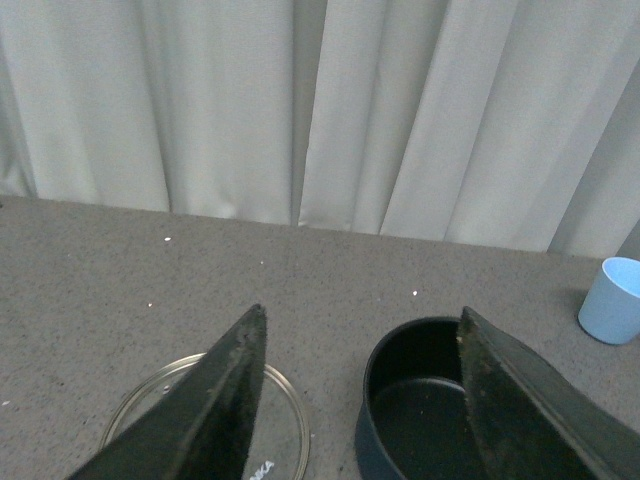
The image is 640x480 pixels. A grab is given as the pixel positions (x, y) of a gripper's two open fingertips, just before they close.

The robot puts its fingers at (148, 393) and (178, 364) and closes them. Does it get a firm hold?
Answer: No

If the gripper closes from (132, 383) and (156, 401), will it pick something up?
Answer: Yes

